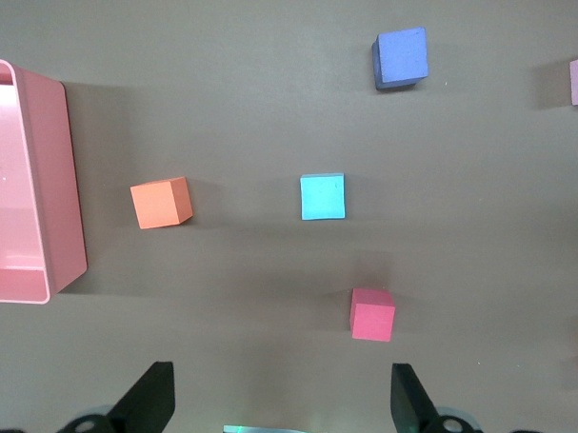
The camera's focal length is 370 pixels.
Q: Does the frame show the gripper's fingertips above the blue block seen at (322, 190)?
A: No.
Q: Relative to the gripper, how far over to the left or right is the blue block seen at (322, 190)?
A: Roughly 3.0 cm to the right for the blue block seen at (322, 190).
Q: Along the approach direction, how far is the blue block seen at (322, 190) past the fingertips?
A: The blue block seen at (322, 190) is 35.6 cm ahead.
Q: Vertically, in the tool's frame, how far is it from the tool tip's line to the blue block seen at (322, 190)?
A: Nudge it 8.9 cm up.
